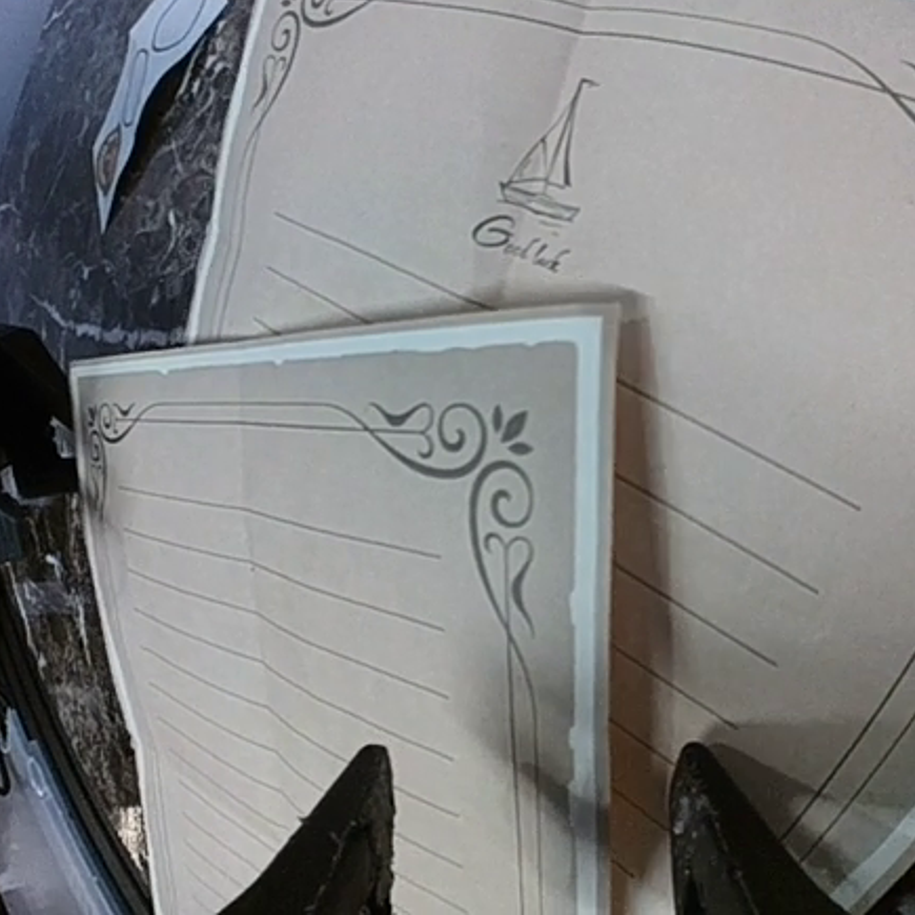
Operator: the depth at the paper at (192,1)?
[A] 44 cm
[B] 88 cm
[C] 11 cm
[D] 22 cm
Robot: [D] 22 cm
Operator: how to center the jaws on the paper at (192,1)? left or right, up or down, how much
[A] left by 13 cm, then up by 13 cm
[B] right by 13 cm, then up by 13 cm
[C] right by 13 cm, then down by 13 cm
[D] left by 13 cm, then down by 13 cm
Robot: [A] left by 13 cm, then up by 13 cm
